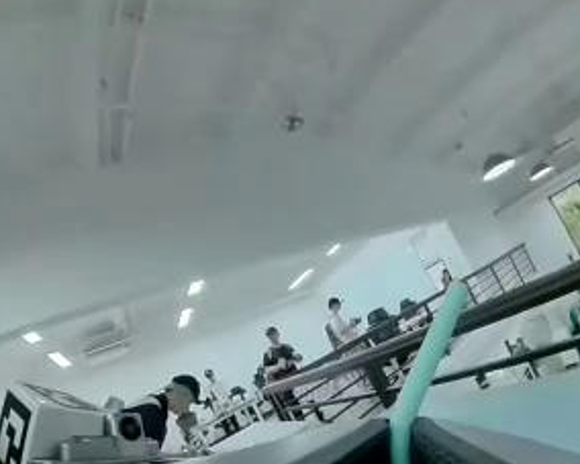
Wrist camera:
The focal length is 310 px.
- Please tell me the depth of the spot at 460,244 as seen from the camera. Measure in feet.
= 17.1
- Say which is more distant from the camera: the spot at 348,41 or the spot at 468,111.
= spot at 468,111
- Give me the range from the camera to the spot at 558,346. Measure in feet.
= 2.3
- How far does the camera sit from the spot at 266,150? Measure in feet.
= 12.8
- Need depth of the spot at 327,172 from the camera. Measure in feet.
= 14.1
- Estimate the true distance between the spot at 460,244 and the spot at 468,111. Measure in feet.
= 8.2
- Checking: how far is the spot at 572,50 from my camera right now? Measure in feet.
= 10.0
